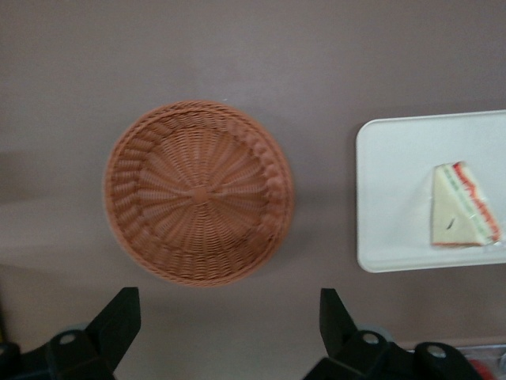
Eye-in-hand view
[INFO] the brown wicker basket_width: 11.3 inches.
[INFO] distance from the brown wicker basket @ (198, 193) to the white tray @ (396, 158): 13.3 inches.
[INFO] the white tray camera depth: 20.2 inches.
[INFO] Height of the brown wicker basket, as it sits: 2.4 inches.
